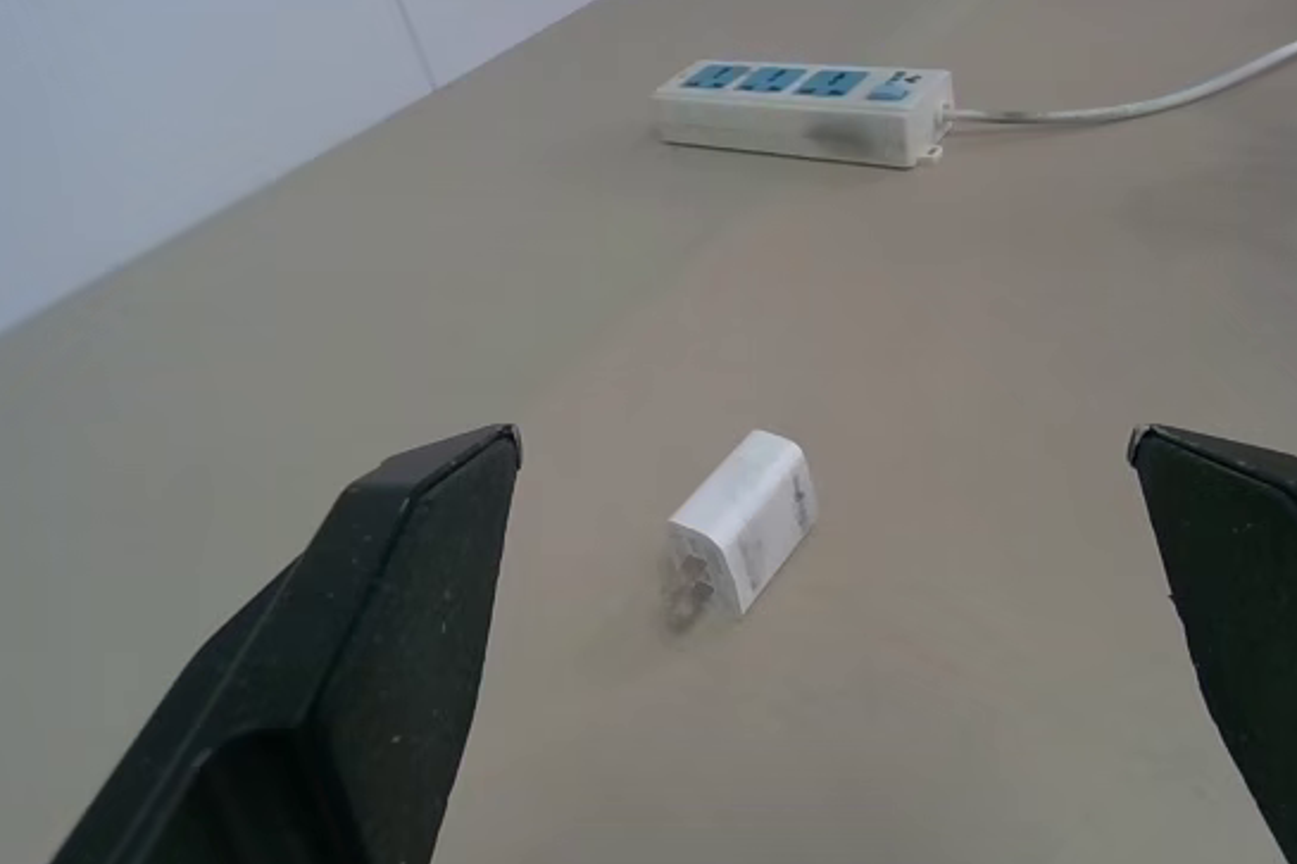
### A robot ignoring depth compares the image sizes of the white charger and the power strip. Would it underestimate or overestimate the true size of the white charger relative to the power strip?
overestimate

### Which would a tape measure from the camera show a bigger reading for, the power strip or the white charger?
the power strip

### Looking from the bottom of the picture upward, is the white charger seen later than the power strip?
no

